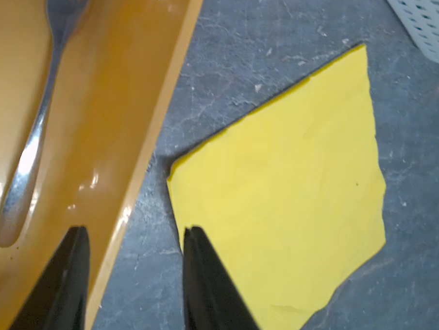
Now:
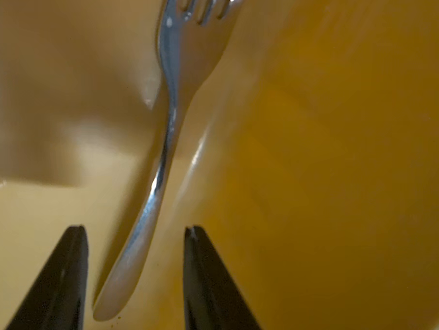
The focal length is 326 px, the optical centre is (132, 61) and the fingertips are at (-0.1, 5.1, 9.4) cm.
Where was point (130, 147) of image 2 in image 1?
[26, 67]
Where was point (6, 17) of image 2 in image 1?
out of view
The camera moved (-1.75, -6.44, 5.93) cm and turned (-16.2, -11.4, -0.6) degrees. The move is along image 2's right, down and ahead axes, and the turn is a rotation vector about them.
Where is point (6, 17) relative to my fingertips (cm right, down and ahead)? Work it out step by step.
Same point in image 1: out of view, so can't triangulate
Depth by eye ≈ 8.2 cm
Right of the camera = (x − centre x) × depth ÷ focal length = (6 − 132) × 8.2 ÷ 326 = -3.2 cm
Down from the camera = (y − centre y) × depth ÷ focal length = (17 − 61) × 8.2 ÷ 326 = -1.1 cm
From the fingertips = (right, down, depth) − fingertips = (-3.2, -1.1, 8.2) − (-0.1, 5.1, 9.4) = (-3.1, -6.2, -1.2) cm
Is that point where the fingertips would close? no
